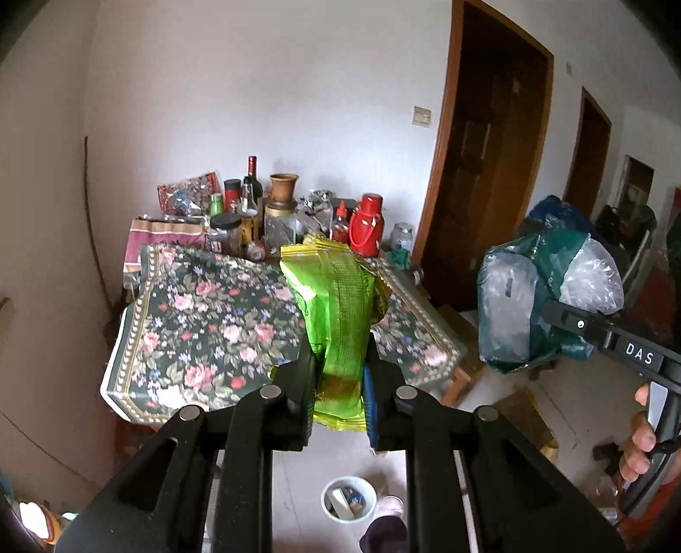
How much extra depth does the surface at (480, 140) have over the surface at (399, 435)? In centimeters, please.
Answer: My estimate is 148.9 cm.
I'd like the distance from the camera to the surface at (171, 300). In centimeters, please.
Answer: Maybe 55.3 cm.
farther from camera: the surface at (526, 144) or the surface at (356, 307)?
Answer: Probably the surface at (526, 144).
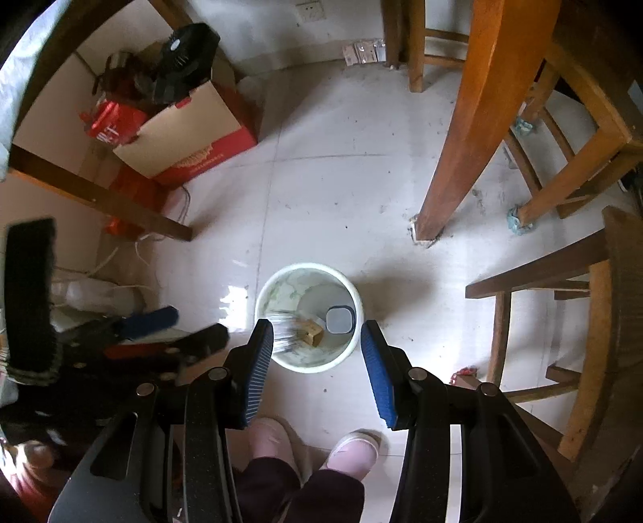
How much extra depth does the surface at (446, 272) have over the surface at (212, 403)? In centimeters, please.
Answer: My estimate is 44.8 cm.
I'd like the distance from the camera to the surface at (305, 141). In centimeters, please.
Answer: Maybe 65.7 cm.
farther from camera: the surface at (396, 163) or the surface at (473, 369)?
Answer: Probably the surface at (396, 163).
